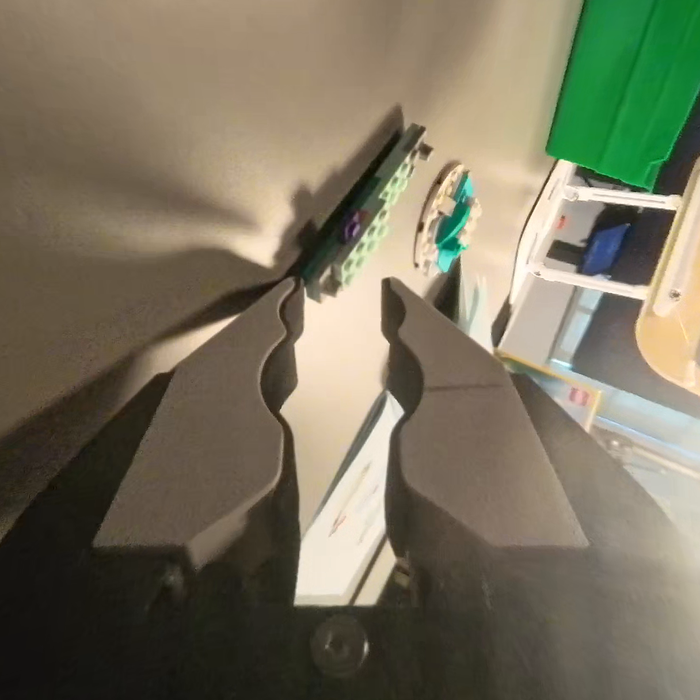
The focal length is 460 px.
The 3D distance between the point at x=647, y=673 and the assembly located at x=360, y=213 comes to 135 millimetres.
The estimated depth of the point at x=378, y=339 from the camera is 248 millimetres.
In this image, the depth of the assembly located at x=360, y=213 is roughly 157 millimetres.
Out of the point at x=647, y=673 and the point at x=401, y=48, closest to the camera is the point at x=647, y=673.
